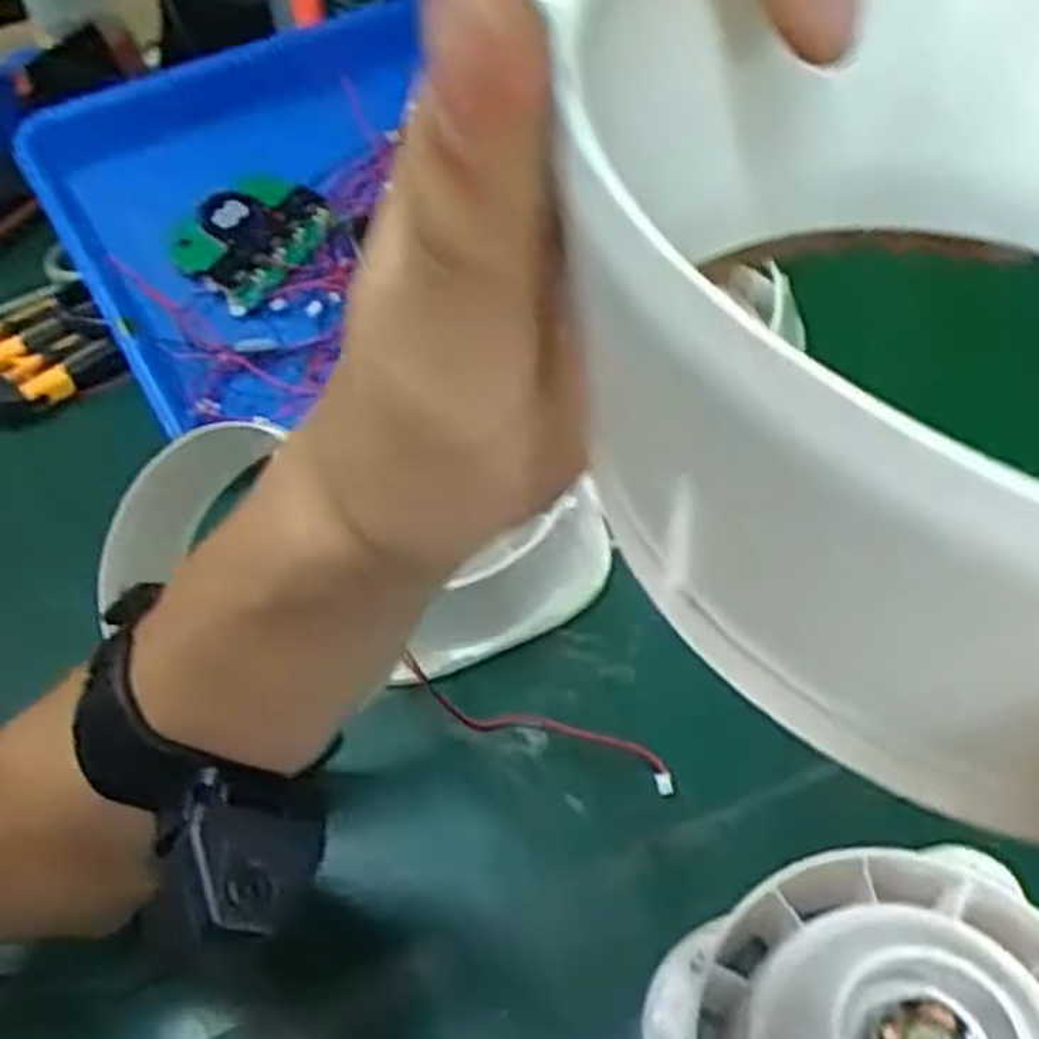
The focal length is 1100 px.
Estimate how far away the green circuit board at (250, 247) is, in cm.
62.0
